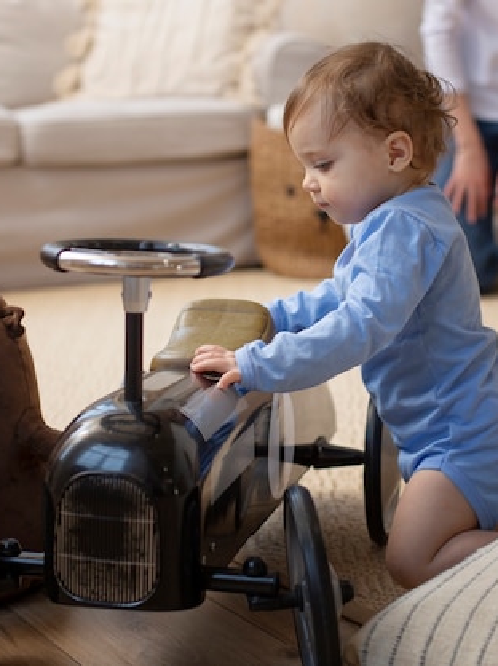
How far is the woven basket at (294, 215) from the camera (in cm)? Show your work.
Endpoints: (251, 126), (335, 261)
True size ≈ 37.6 cm
Size in the image = √((335 − 251)² + (261 − 126)²) = 159 px
Focal length ≈ 1330 px
Depth = focal length × true size / size in the image = 1330 × 37.6 / 159 = 314.5 cm
